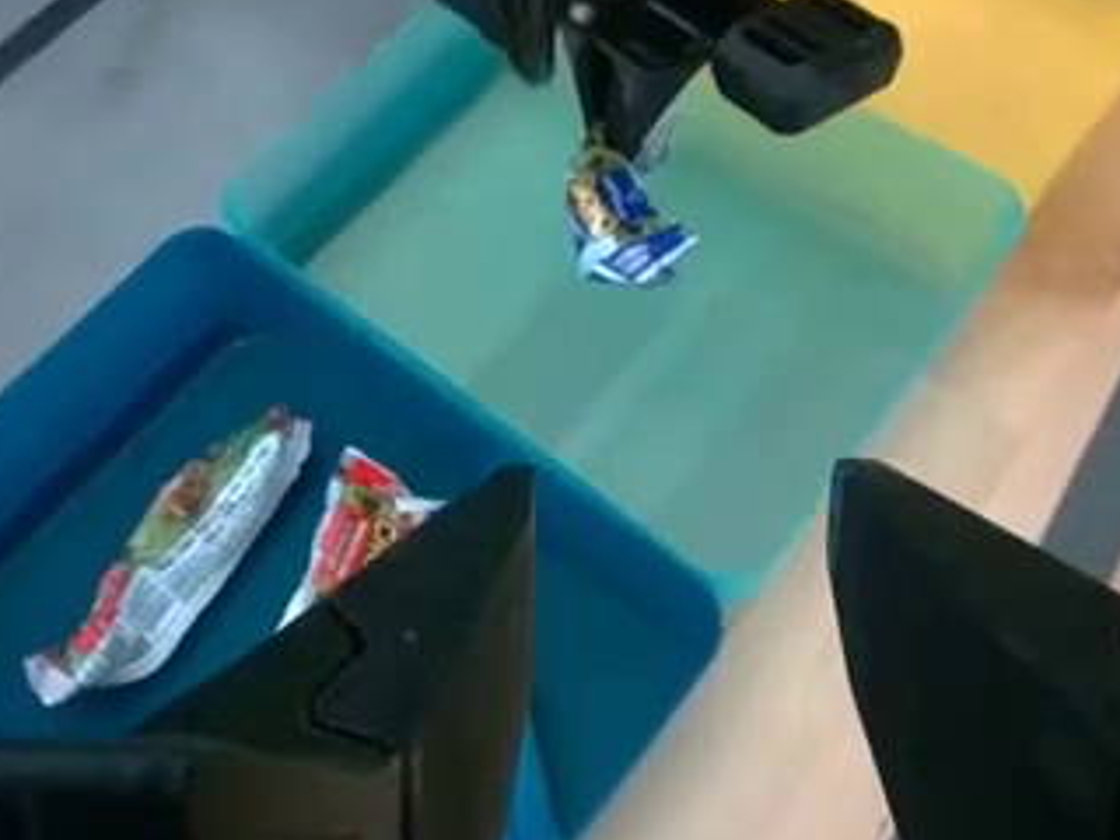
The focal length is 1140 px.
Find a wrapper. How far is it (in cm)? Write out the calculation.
Pixel: (635, 232)
Edges: (570, 178), (658, 277)
Apparent size = √((658 − 570)² + (277 − 178)²) = 132 px
Actual size ≈ 5.3 cm
Depth = focal length × actual size ÷ apparent size = 1140 × 5.3 ÷ 132 = 45.8 cm
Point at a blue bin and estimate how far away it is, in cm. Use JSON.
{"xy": [15, 565], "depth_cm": 43.5}
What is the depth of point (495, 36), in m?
0.337
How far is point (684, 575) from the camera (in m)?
0.348
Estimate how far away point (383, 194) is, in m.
0.511
